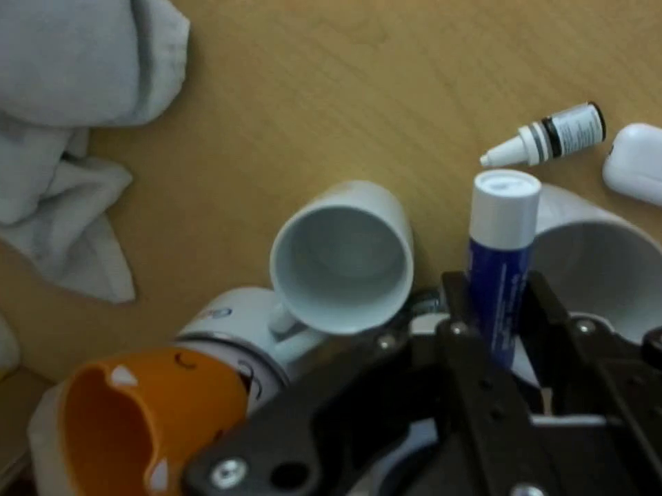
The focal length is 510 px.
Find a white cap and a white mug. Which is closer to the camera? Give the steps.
White cap: at (507, 188), depth ~ 14.2 cm
White mug: at (341, 255), depth ~ 34.9 cm
Comparison: 14.2 < 34.9
Closer: white cap
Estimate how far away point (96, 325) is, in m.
0.380
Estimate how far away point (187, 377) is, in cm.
24.3
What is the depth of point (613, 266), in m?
0.291
